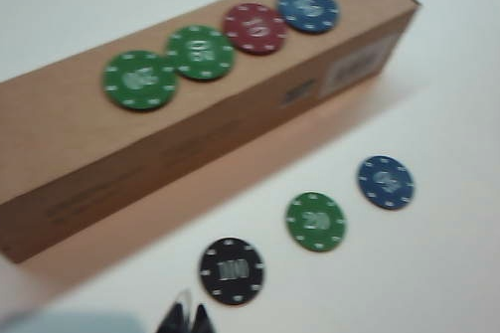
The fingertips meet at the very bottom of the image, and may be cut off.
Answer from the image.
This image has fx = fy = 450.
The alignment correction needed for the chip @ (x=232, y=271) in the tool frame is 0.009 m to the right and 0.114 m down.
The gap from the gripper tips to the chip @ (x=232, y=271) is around 0.172 m.
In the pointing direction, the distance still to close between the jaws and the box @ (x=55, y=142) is 0.124 m.
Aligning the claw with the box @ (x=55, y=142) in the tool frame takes 0.076 m to the left and 0.026 m down.
